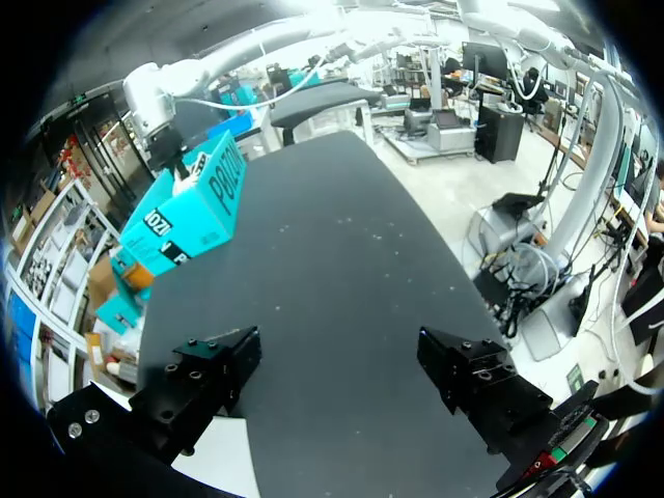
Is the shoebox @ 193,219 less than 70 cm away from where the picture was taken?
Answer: yes
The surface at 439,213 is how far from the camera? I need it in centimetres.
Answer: approx. 135.6 cm
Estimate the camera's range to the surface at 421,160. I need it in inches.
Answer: approx. 70.3 in
